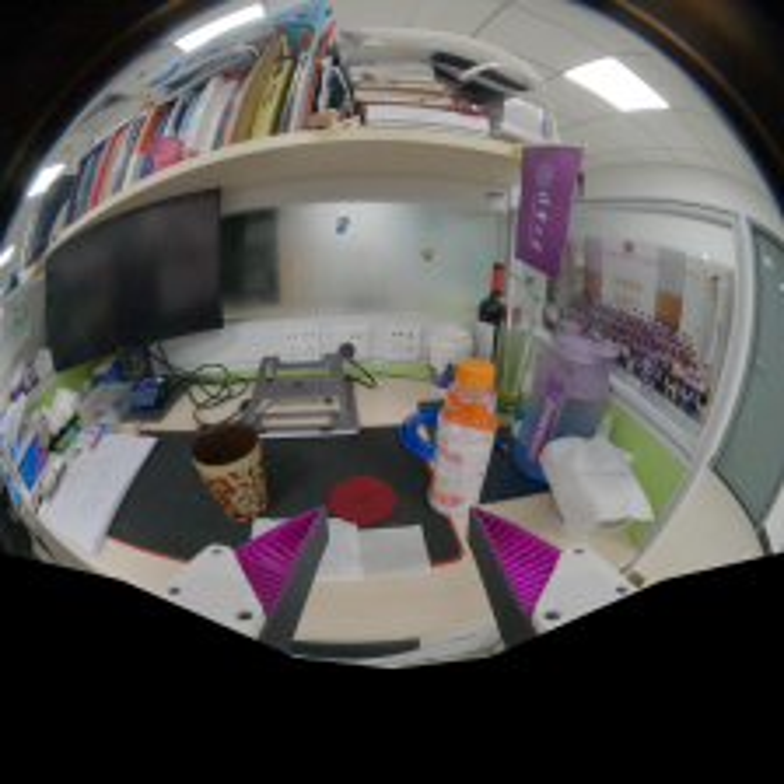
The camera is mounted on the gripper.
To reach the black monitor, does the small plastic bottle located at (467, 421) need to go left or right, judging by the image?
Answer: left
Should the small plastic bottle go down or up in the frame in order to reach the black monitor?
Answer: up
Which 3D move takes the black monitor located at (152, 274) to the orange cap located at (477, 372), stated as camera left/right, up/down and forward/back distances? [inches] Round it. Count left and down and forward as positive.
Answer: (-23, +9, -7)
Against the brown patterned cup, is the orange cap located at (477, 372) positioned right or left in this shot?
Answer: right
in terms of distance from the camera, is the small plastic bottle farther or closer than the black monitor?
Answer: closer
